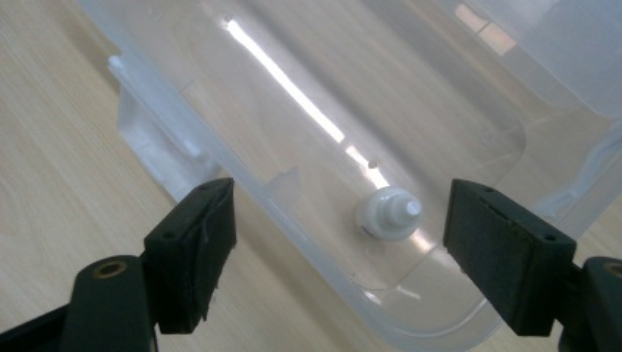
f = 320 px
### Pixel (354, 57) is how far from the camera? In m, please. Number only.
0.254

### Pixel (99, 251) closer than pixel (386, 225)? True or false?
false

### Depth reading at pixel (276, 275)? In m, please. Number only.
0.224

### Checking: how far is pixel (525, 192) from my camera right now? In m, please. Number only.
0.237

